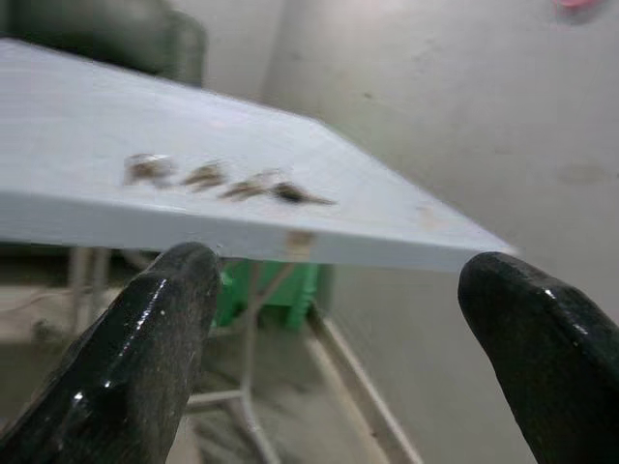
The picture puts point (542, 312) at a depth of 73 millimetres.
In the real scene, point (106, 203) and point (491, 91) are separated by 897 millimetres, point to point.
The straight-line distance between point (479, 259) and point (184, 285) is 70 millimetres.
Of point (491, 159) and point (479, 259), the one in front from the camera's view is point (479, 259).
